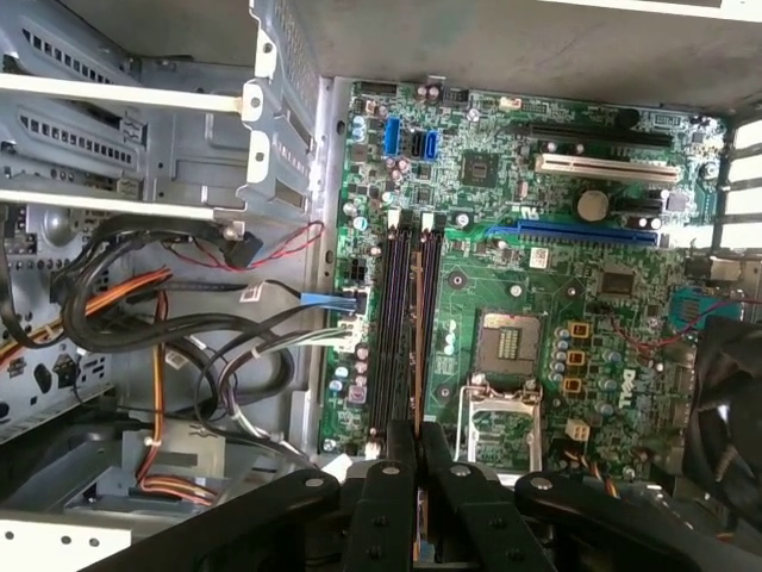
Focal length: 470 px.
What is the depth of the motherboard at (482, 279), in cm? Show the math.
Actual span ≈ 23.6 cm
Endpoints: (338, 266), (714, 300)
Span in the image = √((714 - 338)² + (300 - 266)²) = 378 px
Distance = focal length × actual span / span in the image = 470 × 23.6 / 378 = 29.3 cm
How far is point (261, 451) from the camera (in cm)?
30.6
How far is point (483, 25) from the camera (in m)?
0.213
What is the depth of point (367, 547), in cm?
7.9
